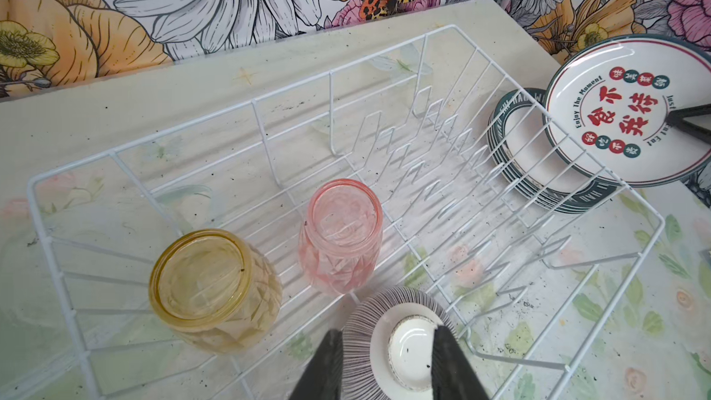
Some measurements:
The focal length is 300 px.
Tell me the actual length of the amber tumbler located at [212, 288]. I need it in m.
0.099 m
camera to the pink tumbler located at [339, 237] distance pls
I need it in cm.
23.2 cm
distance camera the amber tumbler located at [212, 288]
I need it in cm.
19.9 cm
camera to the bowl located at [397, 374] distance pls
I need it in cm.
22.3 cm
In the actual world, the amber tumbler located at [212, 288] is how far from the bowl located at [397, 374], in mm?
143 mm
